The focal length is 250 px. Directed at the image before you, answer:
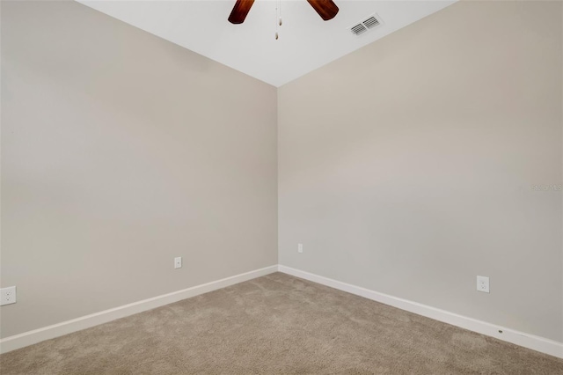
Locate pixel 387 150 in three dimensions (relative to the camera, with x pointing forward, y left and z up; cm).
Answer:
(241, -103, 35)

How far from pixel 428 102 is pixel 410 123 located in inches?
8.5

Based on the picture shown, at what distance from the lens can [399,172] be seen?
2318mm

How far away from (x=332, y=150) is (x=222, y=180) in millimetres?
1324

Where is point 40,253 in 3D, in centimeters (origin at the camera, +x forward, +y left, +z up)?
(181, 176, -49)

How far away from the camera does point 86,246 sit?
2.00 metres

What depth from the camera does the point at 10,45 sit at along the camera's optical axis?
1726 millimetres

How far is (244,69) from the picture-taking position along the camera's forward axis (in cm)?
304

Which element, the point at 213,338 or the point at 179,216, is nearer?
the point at 213,338

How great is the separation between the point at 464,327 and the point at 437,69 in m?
2.09

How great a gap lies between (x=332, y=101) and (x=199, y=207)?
192 cm

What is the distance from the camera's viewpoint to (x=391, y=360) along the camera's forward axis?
1.56 metres

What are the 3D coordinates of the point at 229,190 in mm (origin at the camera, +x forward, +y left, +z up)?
(2949, 623, -37)

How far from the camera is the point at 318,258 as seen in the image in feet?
9.73

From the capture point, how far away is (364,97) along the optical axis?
2578 millimetres

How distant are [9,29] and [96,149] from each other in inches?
36.2

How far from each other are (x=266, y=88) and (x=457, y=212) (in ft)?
8.70

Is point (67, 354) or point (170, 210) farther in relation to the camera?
point (170, 210)

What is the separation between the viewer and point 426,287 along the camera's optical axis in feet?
7.02

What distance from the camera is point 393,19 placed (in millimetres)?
2203

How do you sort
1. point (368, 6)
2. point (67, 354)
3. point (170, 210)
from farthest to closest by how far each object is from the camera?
1. point (170, 210)
2. point (368, 6)
3. point (67, 354)

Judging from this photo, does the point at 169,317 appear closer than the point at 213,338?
No

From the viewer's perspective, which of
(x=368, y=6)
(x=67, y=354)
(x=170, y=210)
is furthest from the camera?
(x=170, y=210)
